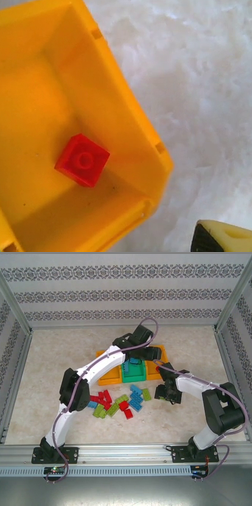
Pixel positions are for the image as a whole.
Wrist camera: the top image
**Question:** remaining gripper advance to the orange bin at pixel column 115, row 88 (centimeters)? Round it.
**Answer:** It's 12cm.

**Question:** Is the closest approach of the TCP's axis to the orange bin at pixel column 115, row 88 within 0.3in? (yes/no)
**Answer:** No.

